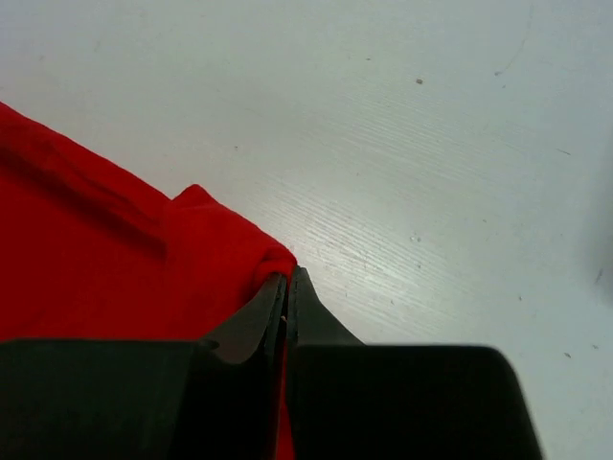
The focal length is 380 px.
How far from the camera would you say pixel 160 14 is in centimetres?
41.7

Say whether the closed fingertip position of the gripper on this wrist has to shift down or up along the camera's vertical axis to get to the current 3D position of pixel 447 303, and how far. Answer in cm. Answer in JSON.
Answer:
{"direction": "down", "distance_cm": 3.8}

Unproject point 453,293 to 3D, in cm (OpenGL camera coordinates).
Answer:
(12.0, -4.7, -30.5)

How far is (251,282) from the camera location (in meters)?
0.143

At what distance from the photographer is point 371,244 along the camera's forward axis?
1.059ft

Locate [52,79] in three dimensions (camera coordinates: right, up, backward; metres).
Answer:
(-0.278, 0.171, -0.405)

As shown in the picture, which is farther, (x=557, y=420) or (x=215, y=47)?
(x=215, y=47)

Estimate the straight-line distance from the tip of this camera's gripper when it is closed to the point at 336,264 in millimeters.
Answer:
175

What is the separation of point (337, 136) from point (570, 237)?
0.714 feet

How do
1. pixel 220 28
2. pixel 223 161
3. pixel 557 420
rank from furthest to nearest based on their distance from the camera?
1. pixel 220 28
2. pixel 223 161
3. pixel 557 420

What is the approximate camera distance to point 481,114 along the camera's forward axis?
0.348 meters

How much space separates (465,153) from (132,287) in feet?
0.999

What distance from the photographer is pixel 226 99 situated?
37.7cm

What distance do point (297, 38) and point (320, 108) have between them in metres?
0.090

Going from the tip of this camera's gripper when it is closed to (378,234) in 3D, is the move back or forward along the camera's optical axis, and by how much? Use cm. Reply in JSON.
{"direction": "forward", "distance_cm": 17.5}

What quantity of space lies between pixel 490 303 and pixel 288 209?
186mm

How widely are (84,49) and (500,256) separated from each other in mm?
477

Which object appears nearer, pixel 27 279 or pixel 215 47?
pixel 27 279

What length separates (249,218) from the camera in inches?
13.37

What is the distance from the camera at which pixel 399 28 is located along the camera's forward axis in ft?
1.254

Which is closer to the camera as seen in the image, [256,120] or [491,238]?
[491,238]

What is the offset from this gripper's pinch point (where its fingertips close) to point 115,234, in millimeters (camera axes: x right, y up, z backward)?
(-140, 18, -136)

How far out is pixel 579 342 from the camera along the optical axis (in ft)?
0.941

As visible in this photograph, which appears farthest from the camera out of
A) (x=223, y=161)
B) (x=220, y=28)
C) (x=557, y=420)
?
(x=220, y=28)

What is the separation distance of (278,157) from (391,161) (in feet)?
0.344

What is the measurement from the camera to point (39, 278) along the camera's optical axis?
29.8 cm

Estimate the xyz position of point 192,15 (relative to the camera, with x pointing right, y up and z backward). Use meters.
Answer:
(-0.126, 0.244, -0.412)
